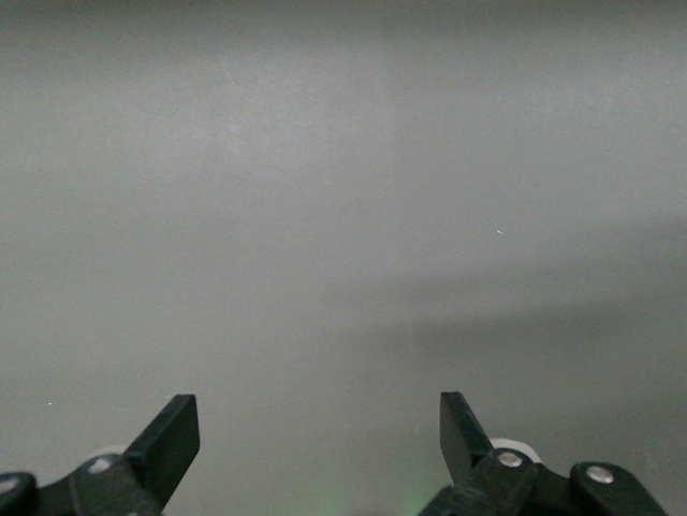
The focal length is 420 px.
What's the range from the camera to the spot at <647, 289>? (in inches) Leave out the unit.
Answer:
23.3
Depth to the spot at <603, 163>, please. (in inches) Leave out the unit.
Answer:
22.0
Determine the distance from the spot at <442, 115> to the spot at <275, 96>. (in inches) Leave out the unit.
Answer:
8.8
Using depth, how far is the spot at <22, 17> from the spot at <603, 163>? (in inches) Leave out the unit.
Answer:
31.0
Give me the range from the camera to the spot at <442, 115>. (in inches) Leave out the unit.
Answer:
21.7
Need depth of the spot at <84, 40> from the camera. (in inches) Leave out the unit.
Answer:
21.2
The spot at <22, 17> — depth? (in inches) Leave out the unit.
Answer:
21.0
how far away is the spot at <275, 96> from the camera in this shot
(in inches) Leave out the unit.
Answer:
21.6
